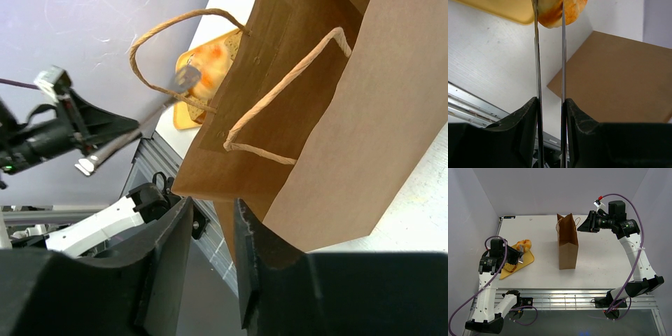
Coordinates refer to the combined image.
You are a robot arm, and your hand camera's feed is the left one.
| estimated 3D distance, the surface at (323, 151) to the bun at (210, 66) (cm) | 36.3 |
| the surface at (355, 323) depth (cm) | 2.9 |
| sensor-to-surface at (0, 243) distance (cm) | 46.4 |
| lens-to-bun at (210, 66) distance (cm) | 49.9 |
